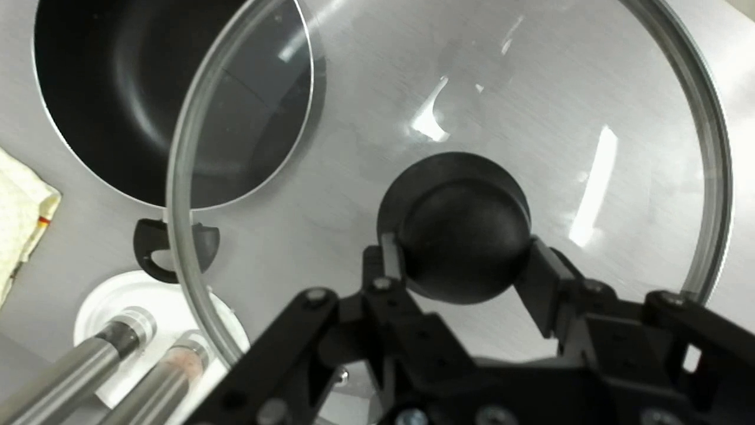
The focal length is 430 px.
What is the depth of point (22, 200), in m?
0.52
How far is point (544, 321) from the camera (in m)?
0.14
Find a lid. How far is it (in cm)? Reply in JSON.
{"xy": [538, 84], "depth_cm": 44.4}
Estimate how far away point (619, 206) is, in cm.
47.0
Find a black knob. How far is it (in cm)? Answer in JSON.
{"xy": [455, 210], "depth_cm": 15.1}
